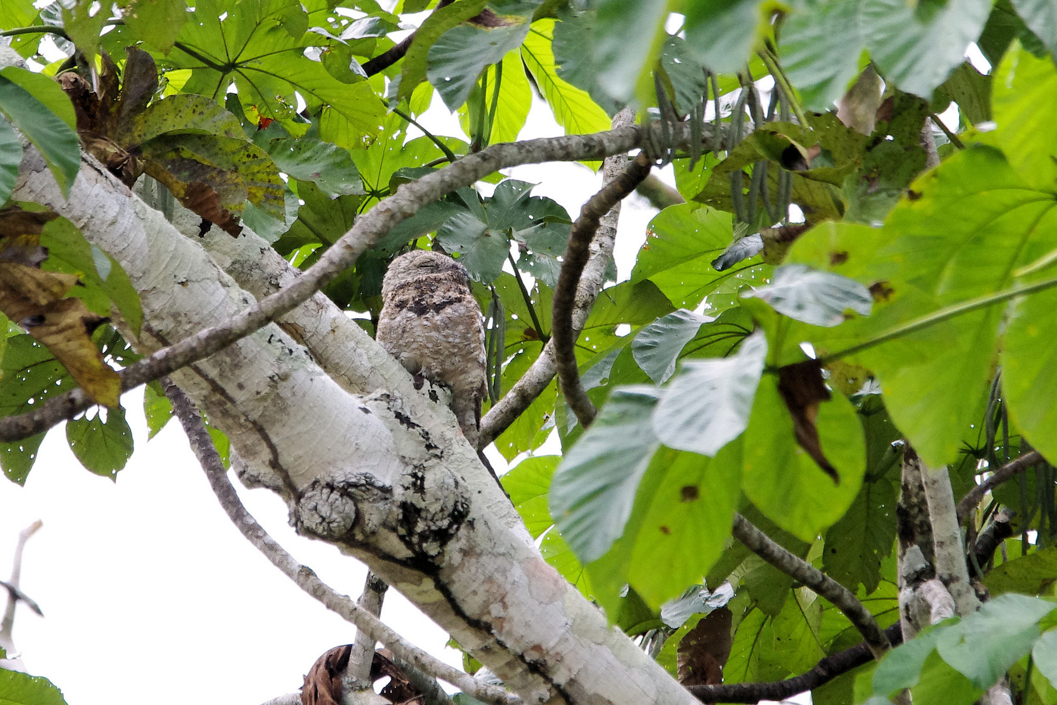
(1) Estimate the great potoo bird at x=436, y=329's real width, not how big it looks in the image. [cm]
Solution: about 19.9 cm
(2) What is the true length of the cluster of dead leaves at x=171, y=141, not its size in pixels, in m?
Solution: about 0.490 m
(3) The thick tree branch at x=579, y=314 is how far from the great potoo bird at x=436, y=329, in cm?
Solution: about 66.2 cm
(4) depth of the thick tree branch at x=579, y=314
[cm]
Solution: about 318.1 cm
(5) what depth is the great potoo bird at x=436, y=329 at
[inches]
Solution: about 102.1 in
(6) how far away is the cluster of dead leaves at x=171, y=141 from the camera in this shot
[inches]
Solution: about 100.7 in
